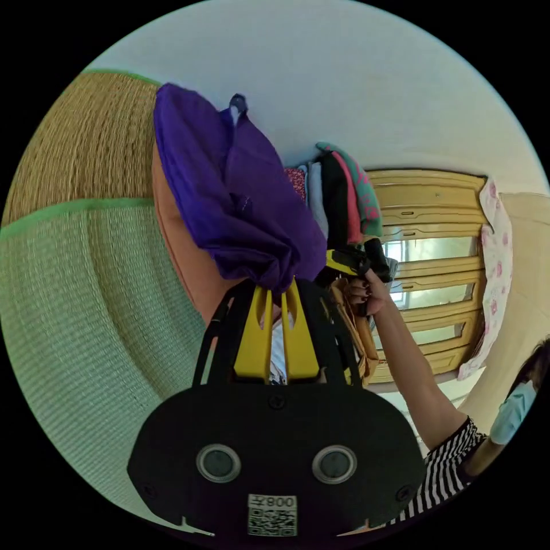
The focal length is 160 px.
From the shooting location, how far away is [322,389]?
5.1 centimetres

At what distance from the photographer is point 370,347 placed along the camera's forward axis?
421mm

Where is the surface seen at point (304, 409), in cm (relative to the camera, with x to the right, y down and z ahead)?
(1.0, 4.5, 4.5)

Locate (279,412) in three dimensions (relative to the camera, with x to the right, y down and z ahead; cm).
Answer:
(0.1, 4.5, 4.5)

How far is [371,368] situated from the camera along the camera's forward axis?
38.7 cm

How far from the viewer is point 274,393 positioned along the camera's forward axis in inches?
1.97

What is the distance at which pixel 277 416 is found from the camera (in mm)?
43

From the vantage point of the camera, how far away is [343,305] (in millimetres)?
596

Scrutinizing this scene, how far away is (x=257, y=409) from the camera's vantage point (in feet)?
0.15

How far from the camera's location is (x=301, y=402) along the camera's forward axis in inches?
1.86

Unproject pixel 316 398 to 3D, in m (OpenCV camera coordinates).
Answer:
(0.015, 0.043, 0.048)

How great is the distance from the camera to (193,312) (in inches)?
13.52
